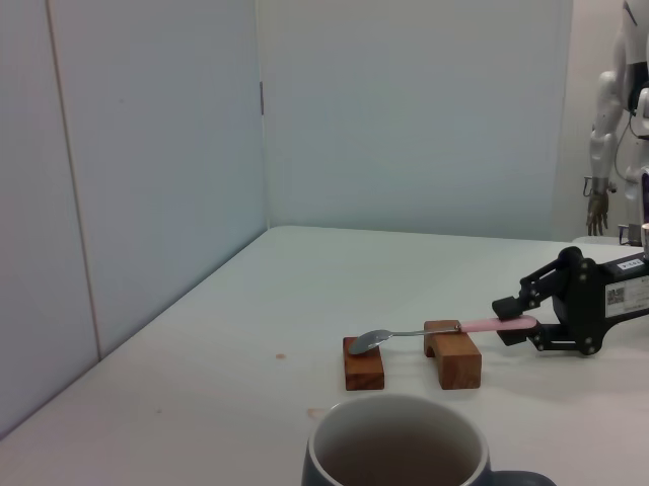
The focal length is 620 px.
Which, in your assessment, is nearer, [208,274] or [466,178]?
[208,274]

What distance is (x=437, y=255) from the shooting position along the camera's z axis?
30.05 inches

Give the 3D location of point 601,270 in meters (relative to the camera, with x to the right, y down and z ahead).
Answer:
(0.221, 0.020, 0.486)

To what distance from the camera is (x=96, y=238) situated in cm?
53.0

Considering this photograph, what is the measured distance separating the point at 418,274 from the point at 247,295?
19.4cm

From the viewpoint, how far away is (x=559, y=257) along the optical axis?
49.4cm

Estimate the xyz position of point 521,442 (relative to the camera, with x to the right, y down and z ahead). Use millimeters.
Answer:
(136, 132, 414)

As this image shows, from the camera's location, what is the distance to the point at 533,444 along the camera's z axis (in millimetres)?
412

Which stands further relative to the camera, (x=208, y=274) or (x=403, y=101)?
(x=403, y=101)

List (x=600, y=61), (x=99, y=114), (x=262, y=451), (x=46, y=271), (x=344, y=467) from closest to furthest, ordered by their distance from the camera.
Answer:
1. (x=344, y=467)
2. (x=262, y=451)
3. (x=46, y=271)
4. (x=99, y=114)
5. (x=600, y=61)

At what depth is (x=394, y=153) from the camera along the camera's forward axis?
0.85 meters

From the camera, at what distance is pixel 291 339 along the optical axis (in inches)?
22.28

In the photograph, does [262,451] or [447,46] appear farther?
[447,46]

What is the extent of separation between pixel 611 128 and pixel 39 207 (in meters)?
2.15

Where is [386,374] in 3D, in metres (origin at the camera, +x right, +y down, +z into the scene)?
(0.056, 0.104, 0.501)

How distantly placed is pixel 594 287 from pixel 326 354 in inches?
8.81

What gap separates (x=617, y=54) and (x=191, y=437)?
6.616ft

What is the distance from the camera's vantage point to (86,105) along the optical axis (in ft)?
1.67

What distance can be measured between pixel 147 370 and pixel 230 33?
43.6 centimetres

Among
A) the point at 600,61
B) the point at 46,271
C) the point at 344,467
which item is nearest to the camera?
the point at 344,467

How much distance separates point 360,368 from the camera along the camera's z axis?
480 mm

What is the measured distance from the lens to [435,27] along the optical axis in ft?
2.58

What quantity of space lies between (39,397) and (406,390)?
28.0 cm
